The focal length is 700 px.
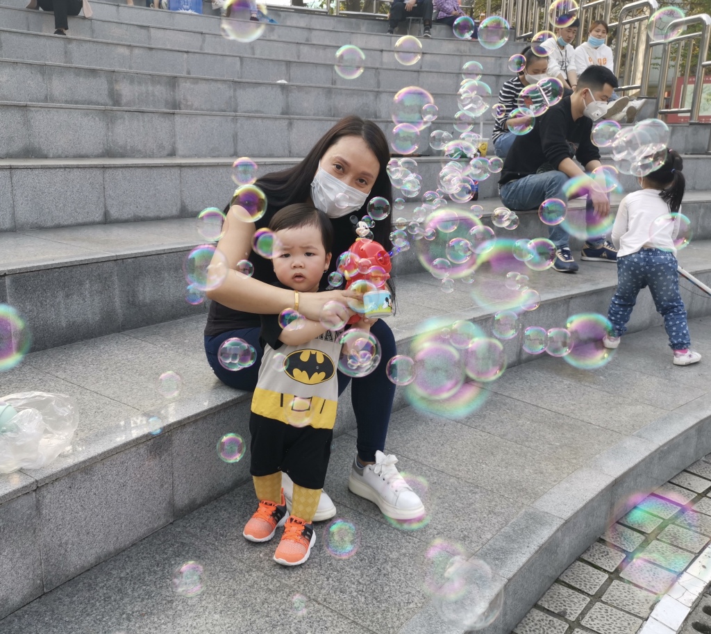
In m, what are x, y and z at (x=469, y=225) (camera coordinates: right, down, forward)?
(0.87, -0.70, 5.33)

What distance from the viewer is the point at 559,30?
834 cm

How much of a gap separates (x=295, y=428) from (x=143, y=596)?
0.67 meters

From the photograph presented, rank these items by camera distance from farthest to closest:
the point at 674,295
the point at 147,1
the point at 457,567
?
the point at 147,1 → the point at 674,295 → the point at 457,567

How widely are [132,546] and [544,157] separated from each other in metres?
4.57

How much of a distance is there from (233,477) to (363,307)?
100 centimetres

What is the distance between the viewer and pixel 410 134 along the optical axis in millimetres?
4344

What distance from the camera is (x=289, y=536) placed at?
7.42ft

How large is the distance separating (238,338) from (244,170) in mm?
1417

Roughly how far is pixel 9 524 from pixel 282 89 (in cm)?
611

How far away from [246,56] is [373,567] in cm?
704

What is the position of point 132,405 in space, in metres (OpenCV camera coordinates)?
(-0.81, 0.32, 2.55)

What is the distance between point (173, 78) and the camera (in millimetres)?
6352

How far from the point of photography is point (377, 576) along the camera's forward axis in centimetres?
222

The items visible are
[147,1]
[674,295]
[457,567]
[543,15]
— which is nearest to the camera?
[457,567]

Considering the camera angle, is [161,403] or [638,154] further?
[638,154]

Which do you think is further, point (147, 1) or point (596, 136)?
point (147, 1)

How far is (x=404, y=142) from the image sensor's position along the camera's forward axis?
14.0 ft

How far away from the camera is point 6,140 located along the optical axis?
4.77 m

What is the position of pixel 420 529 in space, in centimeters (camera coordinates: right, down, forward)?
(23, 76, 250)

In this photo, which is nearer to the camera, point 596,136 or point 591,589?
point 591,589

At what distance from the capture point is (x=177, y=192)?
5.03 m

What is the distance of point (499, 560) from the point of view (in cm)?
227
